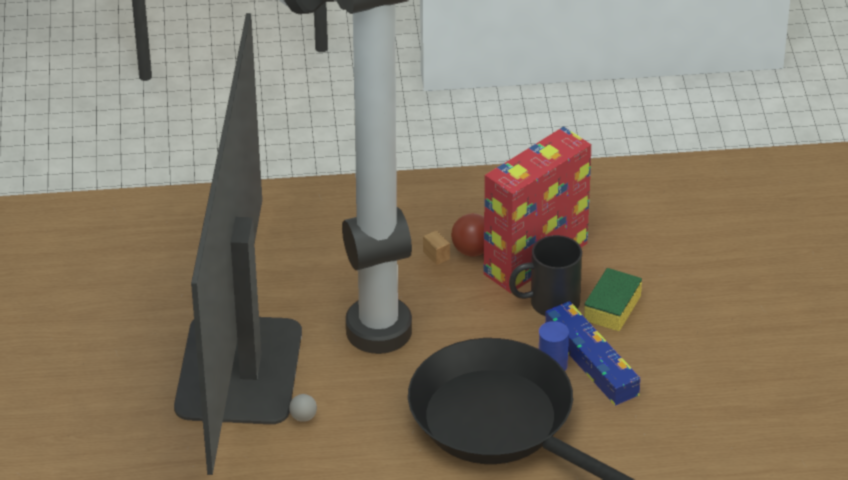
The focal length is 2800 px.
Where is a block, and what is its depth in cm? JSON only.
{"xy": [436, 247], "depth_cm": 430.0}
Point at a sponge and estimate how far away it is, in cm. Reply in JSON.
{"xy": [613, 299], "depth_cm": 420.7}
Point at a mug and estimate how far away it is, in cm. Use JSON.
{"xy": [552, 274], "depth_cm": 417.3}
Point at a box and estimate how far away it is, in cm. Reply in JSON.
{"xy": [535, 203], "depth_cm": 419.4}
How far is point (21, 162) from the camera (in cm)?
568.3
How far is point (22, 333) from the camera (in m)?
4.214
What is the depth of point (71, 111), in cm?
580.5
